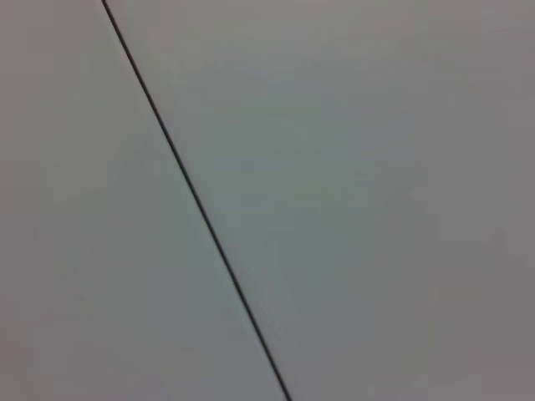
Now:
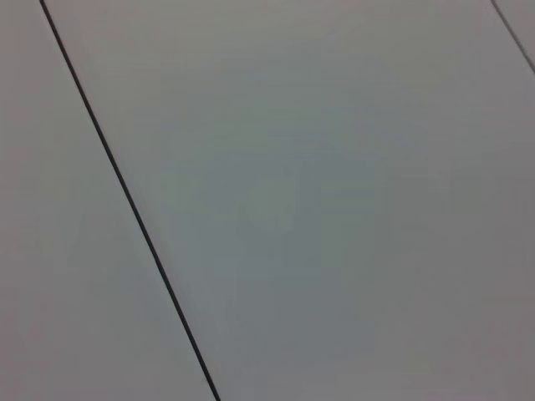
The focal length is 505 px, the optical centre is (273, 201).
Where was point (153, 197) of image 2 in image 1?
[229, 217]
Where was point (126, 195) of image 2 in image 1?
[204, 216]
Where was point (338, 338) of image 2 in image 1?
[421, 358]
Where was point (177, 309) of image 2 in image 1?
[256, 328]
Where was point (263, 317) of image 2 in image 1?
[343, 336]
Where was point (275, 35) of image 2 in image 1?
[343, 52]
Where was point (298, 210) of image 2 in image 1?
[374, 227]
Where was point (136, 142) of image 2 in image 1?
[212, 164]
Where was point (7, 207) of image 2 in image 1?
[93, 231]
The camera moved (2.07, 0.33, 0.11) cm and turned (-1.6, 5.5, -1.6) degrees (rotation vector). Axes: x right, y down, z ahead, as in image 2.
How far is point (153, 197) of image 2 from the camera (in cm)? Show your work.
In image 1: (229, 217)
Lens distortion: small
Without the rotation = (229, 217) rotated by (1.6, -5.5, 1.6) degrees = (179, 201)
Parallax in x = 179 - 153 = 26 px
Pixels from centre = 179 - 273 = -94 px
Depth = (focal length · move right - pixels from centre · move ahead) / parallax = (505 · 2.07 - (-94) · 0.11) / 26 = (1045.35 - (-10.34)) / 26 = 1055.69 / 26 = 40.6 cm
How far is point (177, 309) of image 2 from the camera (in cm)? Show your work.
In image 1: (256, 328)
Lens distortion: small
Without the rotation = (256, 328) rotated by (1.6, -5.5, 1.6) degrees = (204, 313)
Parallax in x = 204 - 177 = 27 px
Pixels from centre = 204 - 273 = -69 px
Depth = (focal length · move right - pixels from centre · move ahead) / parallax = (505 · 2.07 - (-69) · 0.11) / 27 = (1045.35 - (-7.59)) / 27 = 1052.94 / 27 = 39.0 cm
